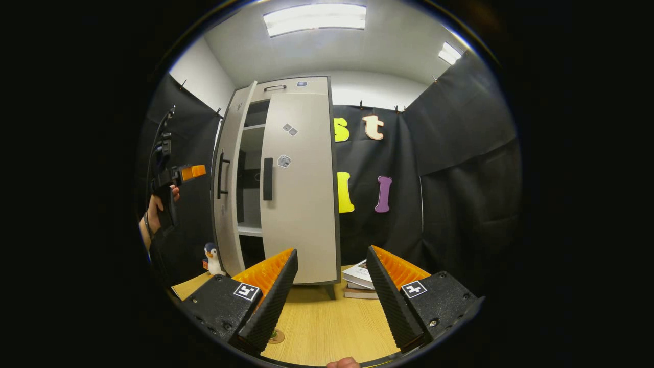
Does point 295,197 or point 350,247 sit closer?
point 295,197

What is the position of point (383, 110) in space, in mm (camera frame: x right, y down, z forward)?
(513, -894, 1121)

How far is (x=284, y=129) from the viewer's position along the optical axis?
443mm

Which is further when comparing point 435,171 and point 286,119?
point 435,171

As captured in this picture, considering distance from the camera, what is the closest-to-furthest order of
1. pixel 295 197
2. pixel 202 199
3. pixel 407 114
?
1. pixel 295 197
2. pixel 202 199
3. pixel 407 114

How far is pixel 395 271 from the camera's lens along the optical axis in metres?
0.095

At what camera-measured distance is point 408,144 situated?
1.087 m

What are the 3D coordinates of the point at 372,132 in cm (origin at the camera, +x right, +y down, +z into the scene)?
(36.1, -58.0, 109.3)

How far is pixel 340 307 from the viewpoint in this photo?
0.391 metres

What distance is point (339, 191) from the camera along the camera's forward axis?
3.342 ft

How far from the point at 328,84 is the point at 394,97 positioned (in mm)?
1128

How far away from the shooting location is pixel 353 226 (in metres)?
1.012

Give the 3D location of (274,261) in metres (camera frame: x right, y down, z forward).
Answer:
(-0.047, 0.065, 0.118)

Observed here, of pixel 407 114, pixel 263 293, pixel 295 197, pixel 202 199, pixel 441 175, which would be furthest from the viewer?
pixel 407 114

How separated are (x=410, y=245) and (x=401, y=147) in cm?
89.0

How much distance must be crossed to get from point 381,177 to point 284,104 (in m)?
0.853

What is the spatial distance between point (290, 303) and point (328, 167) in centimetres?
57.1

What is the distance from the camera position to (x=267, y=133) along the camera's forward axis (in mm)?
430

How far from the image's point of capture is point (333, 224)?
1.501ft

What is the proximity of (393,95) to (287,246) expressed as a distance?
1777 mm

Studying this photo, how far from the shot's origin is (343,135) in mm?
1071

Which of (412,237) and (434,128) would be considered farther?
(412,237)

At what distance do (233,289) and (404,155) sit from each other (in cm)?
129.9
